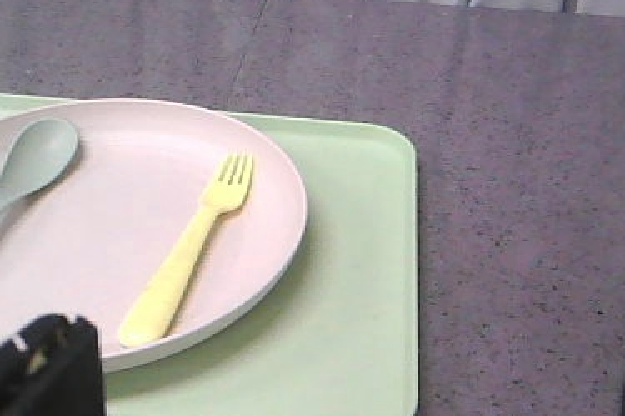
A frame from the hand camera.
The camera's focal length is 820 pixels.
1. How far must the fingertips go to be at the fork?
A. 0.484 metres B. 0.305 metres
B. 0.305 metres
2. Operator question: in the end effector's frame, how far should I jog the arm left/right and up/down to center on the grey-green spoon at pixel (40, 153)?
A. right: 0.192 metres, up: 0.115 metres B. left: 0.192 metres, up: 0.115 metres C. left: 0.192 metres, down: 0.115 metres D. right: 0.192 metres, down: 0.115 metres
C. left: 0.192 metres, down: 0.115 metres
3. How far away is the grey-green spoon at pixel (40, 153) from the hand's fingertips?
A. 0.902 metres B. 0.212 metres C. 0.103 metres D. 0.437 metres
D. 0.437 metres
